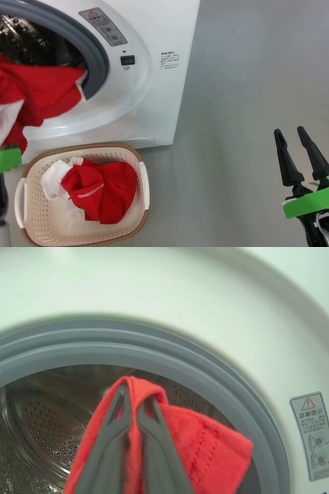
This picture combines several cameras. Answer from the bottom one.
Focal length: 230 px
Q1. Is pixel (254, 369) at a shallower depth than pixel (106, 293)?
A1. no

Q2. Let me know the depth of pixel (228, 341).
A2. That's 16.9 cm.

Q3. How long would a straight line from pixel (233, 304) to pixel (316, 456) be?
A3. I'd say 14.6 cm.

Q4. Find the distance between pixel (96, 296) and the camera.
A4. Its depth is about 14.8 cm.

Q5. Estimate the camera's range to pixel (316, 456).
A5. 20.2 cm or so.

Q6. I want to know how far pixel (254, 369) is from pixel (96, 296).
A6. Straight line: 12.5 cm.

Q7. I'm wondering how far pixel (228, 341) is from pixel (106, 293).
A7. That's roughly 9.2 cm.

